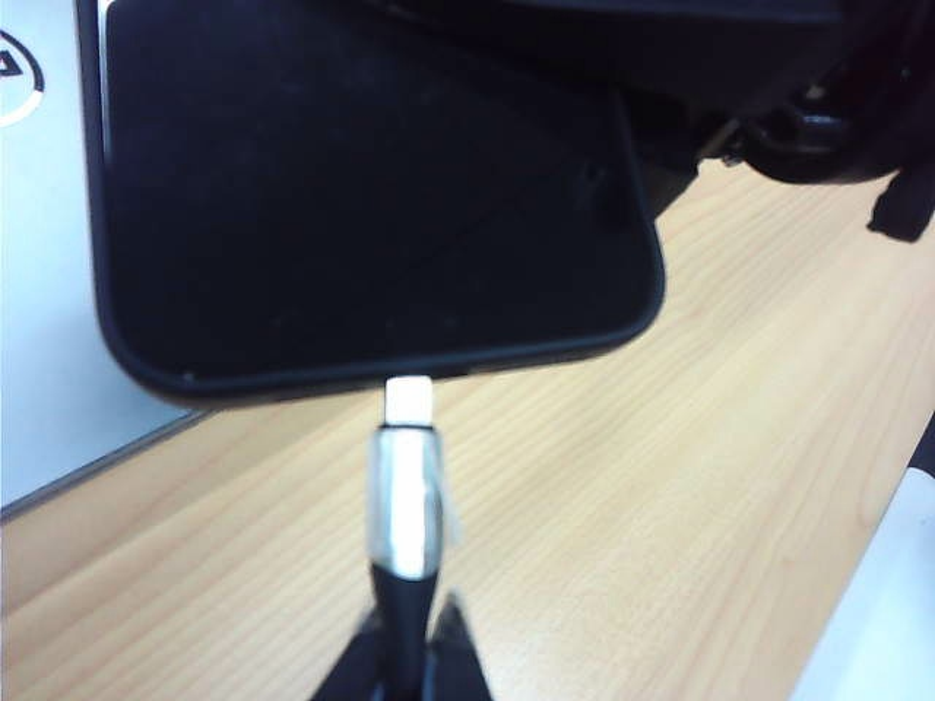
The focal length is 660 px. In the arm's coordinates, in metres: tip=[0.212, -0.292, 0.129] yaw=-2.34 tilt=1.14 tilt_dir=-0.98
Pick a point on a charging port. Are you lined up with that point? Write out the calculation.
Charging port: pixel (411, 368)
Spot straight below the gripper: (273, 690)
Offset right in the picture ≈ -0.012 m (as if seen from straight overhead; perspective puts the point's pixel right of the landing spot)
Offset up in the picture ≈ 0.025 m
Picture right, in the arm's axes = (cos(yaw), sin(yaw)) = (cos(-2.34), sin(-2.34)) = (-0.696, -0.718)
Picture up, in the arm's axes = (-sin(yaw), cos(yaw)) = (0.718, -0.696)
Move = offset right × picture right + offset up × picture up = -0.012 × (-0.696, -0.718) + 0.025 × (0.718, -0.696) = (0.026, -0.009) m
Target = tip + move = (0.212, -0.292) + (0.026, -0.009) = (0.238, -0.301) m
Length of the move = √(0.026² + (-0.009)²) = 0.028 m
Lined up (within 0.02 m)? 0.028 ≥ 0.02, so no
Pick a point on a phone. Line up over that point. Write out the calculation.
Phone: pixel (367, 181)
Spot straight below the gripper: (273, 690)
Offset right in the picture ≈ -0.023 m (as if seen from straight overhead; perspective puts the point's pixel right of the landing spot)
Offset up in the picture ≈ 0.049 m
Picture right, in the arm's axes = (cos(yaw), sin(yaw)) = (cos(-2.34), sin(-2.34)) = (-0.696, -0.718)
Picture up, in the arm's axes = (-sin(yaw), cos(yaw)) = (0.718, -0.696)
Move = offset right × picture right + offset up × picture up = -0.023 × (-0.696, -0.718) + 0.049 × (0.718, -0.696) = (0.051, -0.018) m
Target = tip + move = (0.212, -0.292) + (0.051, -0.018) = (0.263, -0.310) m
Length of the move = √(0.051² + (-0.018)²) = 0.054 m
Lined up to begin with (within 0.02 m)? 0.054 ≥ 0.02, so no
